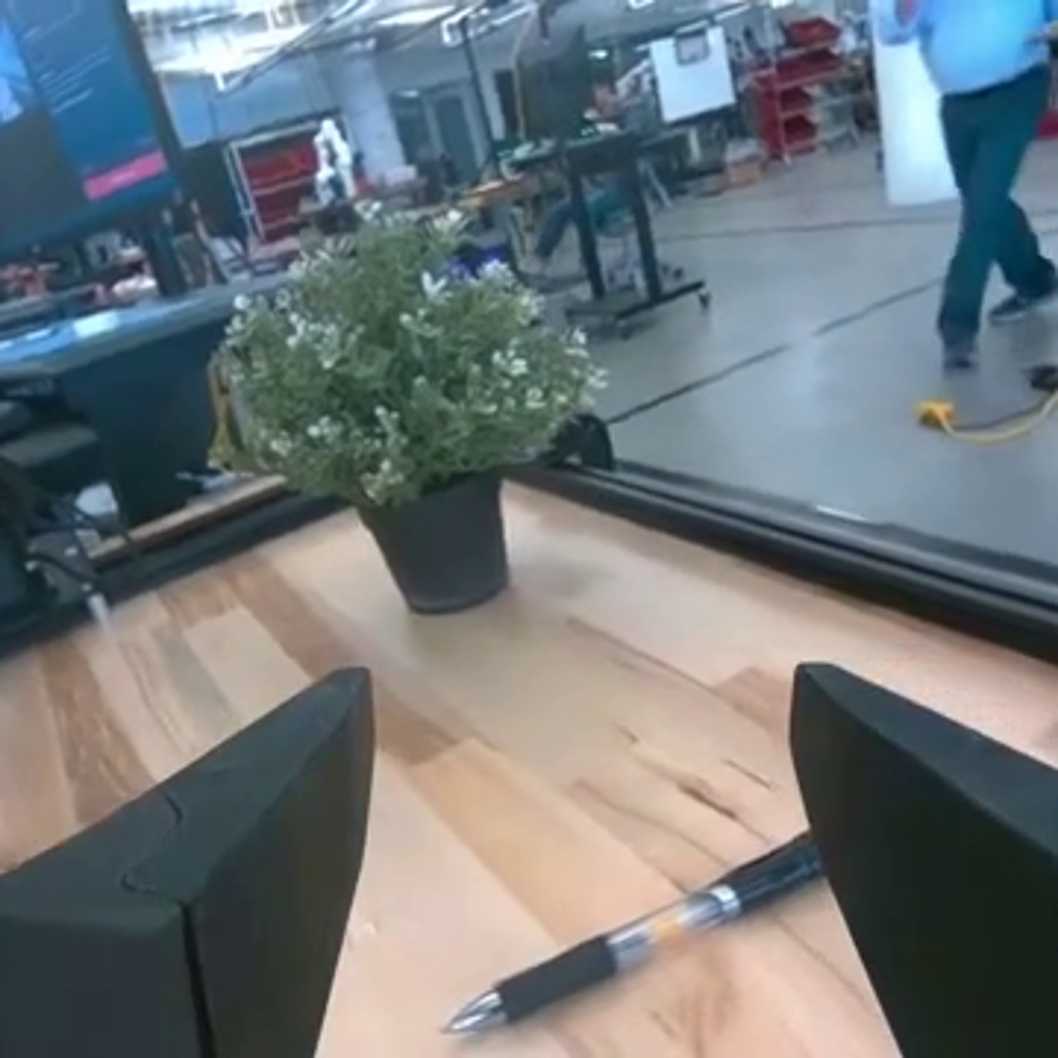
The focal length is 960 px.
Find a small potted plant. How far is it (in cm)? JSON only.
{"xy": [401, 371], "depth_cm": 48.2}
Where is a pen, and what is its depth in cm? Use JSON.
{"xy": [786, 868], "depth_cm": 30.5}
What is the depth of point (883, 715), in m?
0.089
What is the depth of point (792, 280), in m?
4.976
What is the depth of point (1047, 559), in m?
2.058
